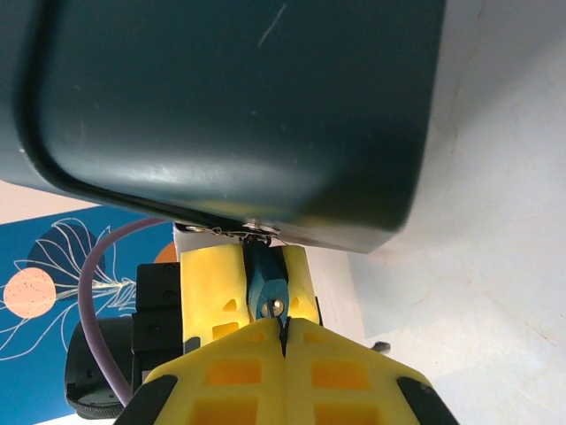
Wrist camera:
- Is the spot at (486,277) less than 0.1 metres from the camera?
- no
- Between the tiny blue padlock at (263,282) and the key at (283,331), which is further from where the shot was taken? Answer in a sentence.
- Looking at the key at (283,331) and the tiny blue padlock at (263,282), the one further back is the tiny blue padlock.
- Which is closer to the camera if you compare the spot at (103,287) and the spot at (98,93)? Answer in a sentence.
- Of the spot at (98,93) and the spot at (103,287), the one nearer the lens is the spot at (98,93).
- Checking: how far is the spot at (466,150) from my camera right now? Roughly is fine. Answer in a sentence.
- The estimated depth of the spot at (466,150) from the camera is 0.17 metres.
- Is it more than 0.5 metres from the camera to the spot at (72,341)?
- no
